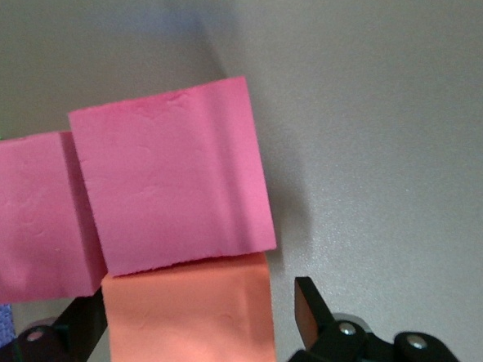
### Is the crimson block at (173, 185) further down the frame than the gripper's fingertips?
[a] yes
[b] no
b

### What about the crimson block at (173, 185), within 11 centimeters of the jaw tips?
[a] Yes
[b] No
a

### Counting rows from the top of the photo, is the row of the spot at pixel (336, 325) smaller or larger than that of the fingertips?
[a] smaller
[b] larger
b

